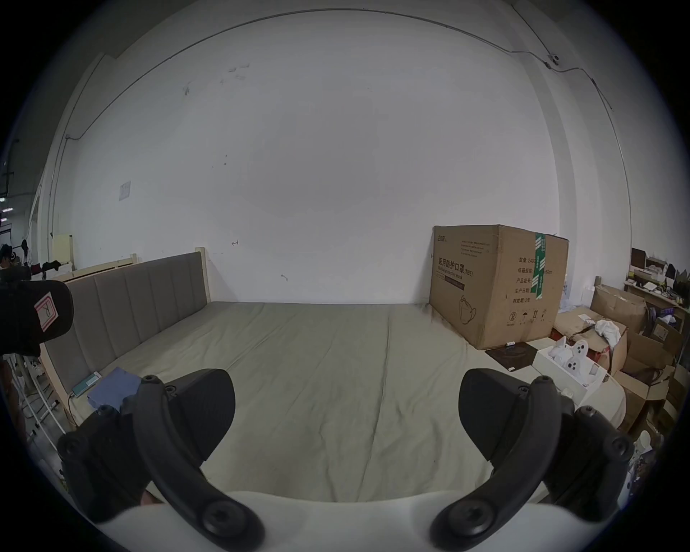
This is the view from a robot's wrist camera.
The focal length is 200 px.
<question>how far away is the spot at (325,123) from the camera in this shot</question>
<answer>1033 mm</answer>
<question>The spot at (192,276) vs the spot at (207,346), which is nearer the lens?</question>
<answer>The spot at (207,346)</answer>
<question>2000 mm — is the spot at (291,119) closer than that to the camera? (yes/no)</question>
<answer>Yes</answer>
<question>What is the distance between the spot at (207,346) and the spot at (291,119), measured point to point?</question>
<answer>1349 mm</answer>
